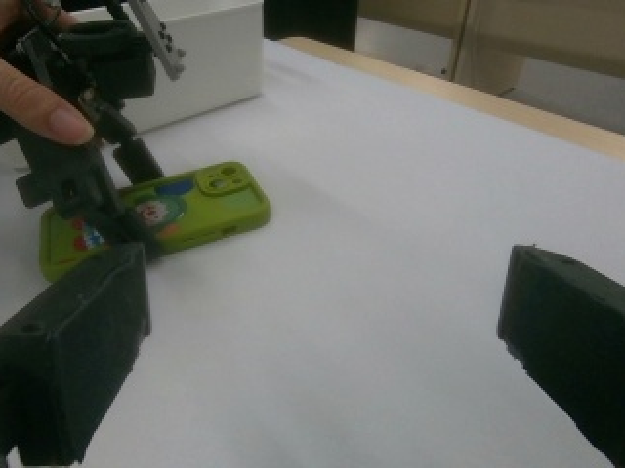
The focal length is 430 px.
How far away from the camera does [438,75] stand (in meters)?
2.330

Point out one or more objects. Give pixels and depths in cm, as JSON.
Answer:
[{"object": "case", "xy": [209, 199], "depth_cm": 30.2}]

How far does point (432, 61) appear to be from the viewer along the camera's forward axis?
2.513m

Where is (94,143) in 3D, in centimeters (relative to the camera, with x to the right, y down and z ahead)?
(-12.4, -5.2, 23.3)

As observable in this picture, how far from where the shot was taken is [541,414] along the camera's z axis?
0.645 ft

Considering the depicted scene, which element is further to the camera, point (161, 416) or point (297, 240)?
point (297, 240)

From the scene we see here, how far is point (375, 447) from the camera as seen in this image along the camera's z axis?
0.184 meters

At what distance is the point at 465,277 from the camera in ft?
0.856

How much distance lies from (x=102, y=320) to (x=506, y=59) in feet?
7.635

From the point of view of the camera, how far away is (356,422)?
0.192 m

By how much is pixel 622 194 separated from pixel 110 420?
14.55 inches

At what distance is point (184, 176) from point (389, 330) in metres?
0.194

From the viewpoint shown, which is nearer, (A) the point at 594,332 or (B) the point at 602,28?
(A) the point at 594,332

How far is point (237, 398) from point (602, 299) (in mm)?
163

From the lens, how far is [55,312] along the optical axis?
6.2 cm

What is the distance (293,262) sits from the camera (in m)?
0.269

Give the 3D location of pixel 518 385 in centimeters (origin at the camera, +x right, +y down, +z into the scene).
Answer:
(9.7, 7.2, 20.7)

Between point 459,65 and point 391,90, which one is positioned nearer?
point 391,90
